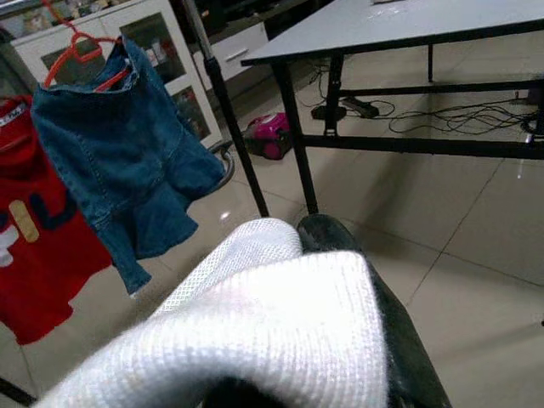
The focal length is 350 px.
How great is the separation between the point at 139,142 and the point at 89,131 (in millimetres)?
98

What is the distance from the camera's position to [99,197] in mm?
515

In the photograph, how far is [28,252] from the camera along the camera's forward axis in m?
0.571

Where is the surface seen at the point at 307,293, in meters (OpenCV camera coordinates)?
(0.006, 0.016, 0.060)

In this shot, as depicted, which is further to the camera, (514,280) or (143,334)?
(514,280)

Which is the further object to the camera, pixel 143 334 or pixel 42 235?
pixel 42 235

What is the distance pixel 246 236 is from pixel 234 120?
2.045 ft

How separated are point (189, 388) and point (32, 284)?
25.83 inches

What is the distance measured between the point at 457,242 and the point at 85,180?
3.134 feet

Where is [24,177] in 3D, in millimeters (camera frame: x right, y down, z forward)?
(-415, -38, 572)

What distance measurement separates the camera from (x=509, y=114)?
1.397 metres

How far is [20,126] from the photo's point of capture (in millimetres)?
567

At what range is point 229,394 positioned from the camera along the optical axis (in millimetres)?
62

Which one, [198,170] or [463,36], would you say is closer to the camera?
[463,36]

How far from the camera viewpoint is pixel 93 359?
0.061 meters

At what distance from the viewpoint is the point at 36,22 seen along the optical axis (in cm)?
123.2

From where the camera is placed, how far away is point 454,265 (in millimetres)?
932
